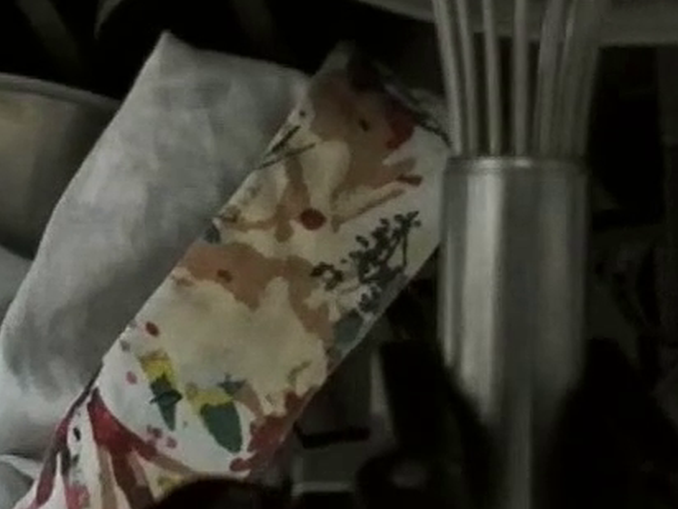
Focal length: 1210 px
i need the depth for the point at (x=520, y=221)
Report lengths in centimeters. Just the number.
15.1
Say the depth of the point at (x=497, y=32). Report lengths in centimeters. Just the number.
15.6
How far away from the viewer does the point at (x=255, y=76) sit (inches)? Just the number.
12.2
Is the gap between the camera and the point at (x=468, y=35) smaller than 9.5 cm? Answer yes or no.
no
